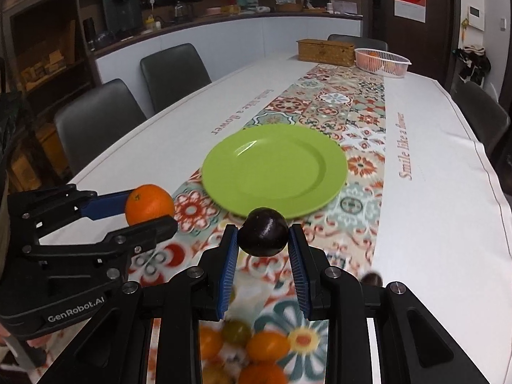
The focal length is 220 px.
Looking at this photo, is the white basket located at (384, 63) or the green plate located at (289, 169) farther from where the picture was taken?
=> the white basket
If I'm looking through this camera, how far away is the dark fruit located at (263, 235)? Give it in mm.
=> around 115 millimetres
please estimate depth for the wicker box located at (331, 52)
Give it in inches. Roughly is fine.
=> around 34 inches
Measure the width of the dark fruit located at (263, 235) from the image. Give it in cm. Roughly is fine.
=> around 3 centimetres
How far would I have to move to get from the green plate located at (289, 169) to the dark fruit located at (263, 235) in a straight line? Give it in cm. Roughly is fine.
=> around 23 centimetres
